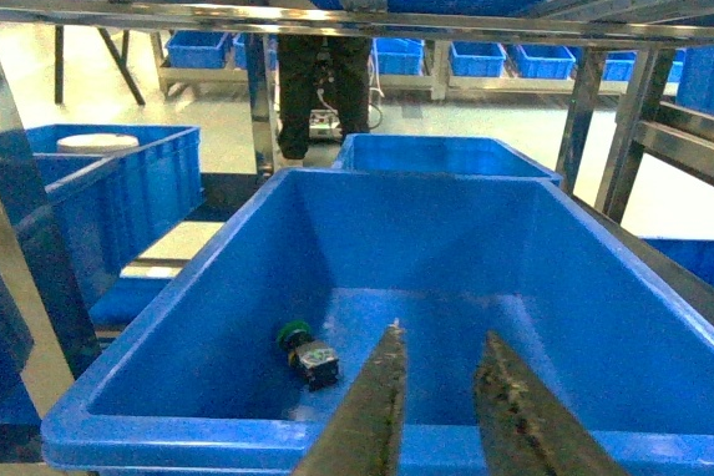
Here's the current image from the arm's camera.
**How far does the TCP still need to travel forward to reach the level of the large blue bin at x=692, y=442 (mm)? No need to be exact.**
Approx. 64mm.

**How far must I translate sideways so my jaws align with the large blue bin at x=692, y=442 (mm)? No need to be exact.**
120mm right or so.

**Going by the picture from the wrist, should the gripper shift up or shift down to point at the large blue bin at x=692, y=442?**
Move the hand down.

